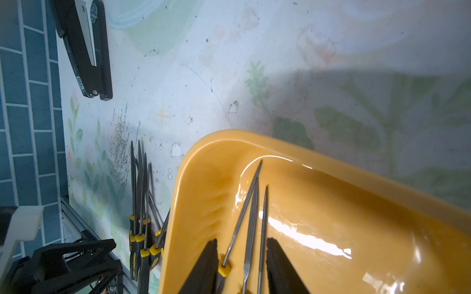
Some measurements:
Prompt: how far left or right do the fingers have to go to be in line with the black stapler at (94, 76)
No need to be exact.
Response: Left by 24 cm.

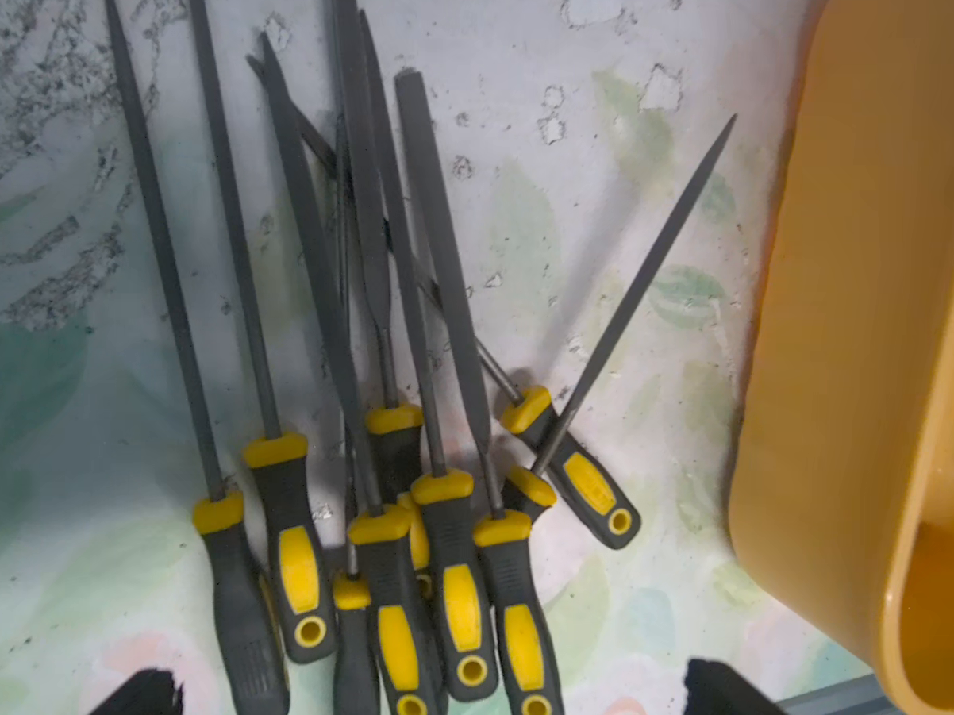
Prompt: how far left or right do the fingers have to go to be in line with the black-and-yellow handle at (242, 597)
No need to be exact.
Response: Left by 5 cm.

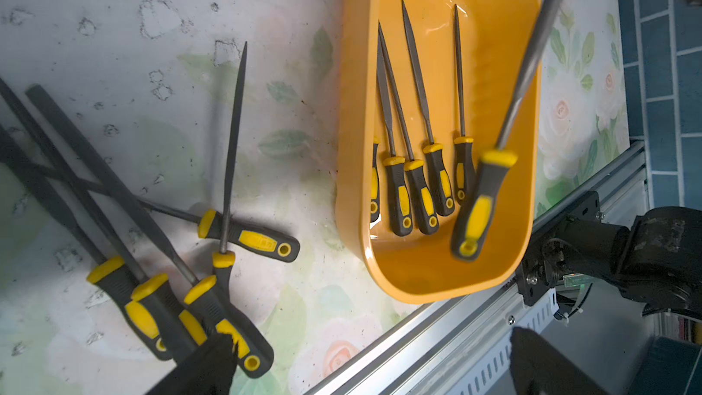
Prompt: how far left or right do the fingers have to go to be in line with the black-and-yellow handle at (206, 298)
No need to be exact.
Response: Left by 9 cm.

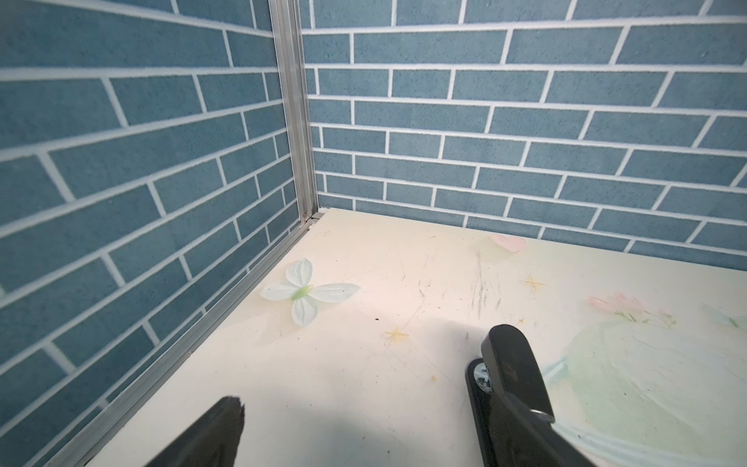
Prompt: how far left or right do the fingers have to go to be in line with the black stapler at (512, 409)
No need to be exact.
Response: Right by 4 cm.

